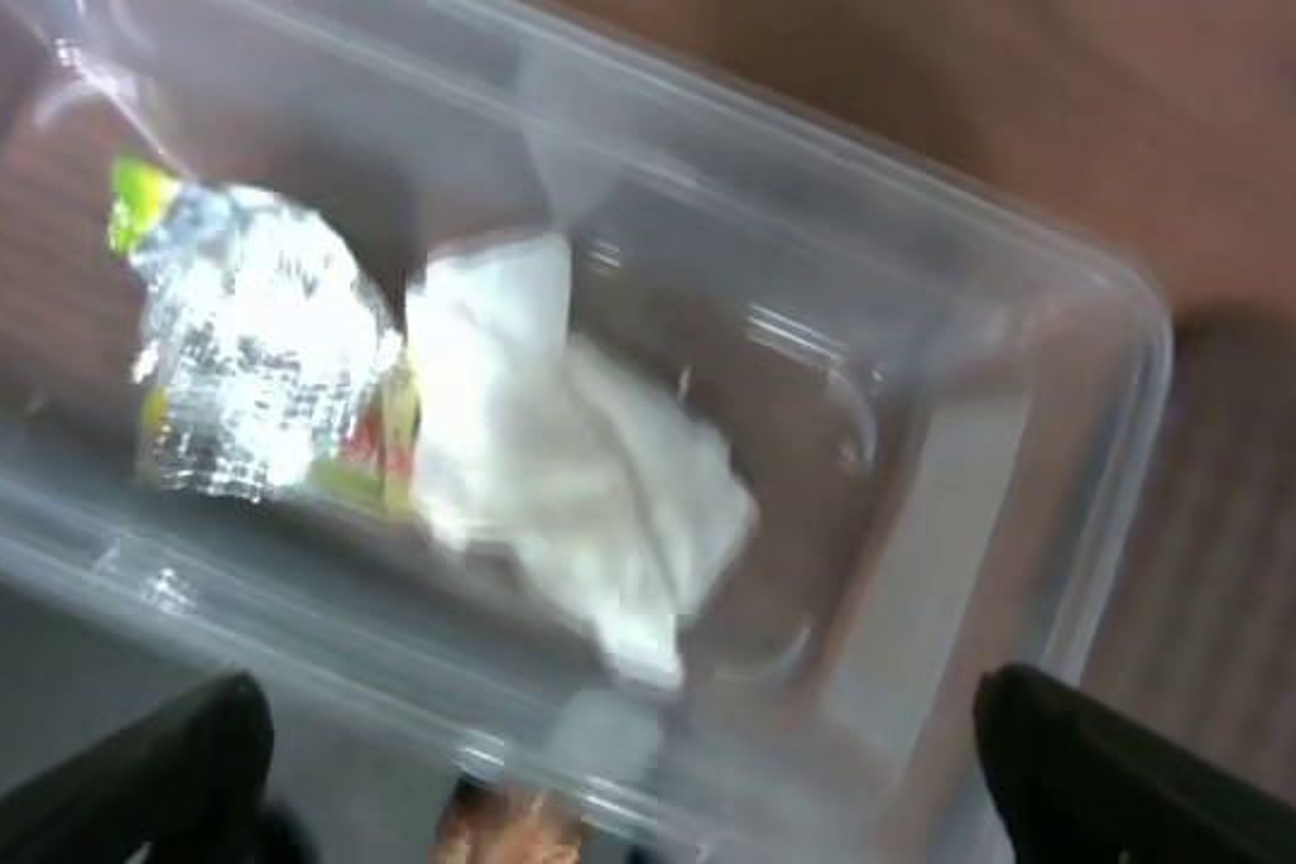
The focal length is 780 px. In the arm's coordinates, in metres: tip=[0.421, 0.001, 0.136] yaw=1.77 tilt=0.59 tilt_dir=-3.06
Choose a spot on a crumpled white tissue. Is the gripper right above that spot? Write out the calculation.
Crumpled white tissue: at (570, 457)
Spot straight below the gripper: (587, 611)
Gap right in the image ~ -0.006 m
Gap up in the image ~ 0.042 m
Image right, in the arm's axes = (cos(yaw), sin(yaw)) = (cos(1.77), sin(1.77)) = (-0.198, 0.980)
Image up, in the arm's axes = (-sin(yaw), cos(yaw)) = (-0.980, -0.198)
Move = gap right * image right + gap up * image up = -0.006 * (-0.198, 0.980) + 0.042 * (-0.980, -0.198) = (-0.040, -0.014) m
New position = tip + move = (0.421, 0.001) + (-0.040, -0.014) = (0.381, -0.013) m
Distance to move = sqrt((-0.040)**2 + (-0.014)**2) = 0.042 m
Lined up (within 0.02 m)? 0.042 >= 0.02, so no
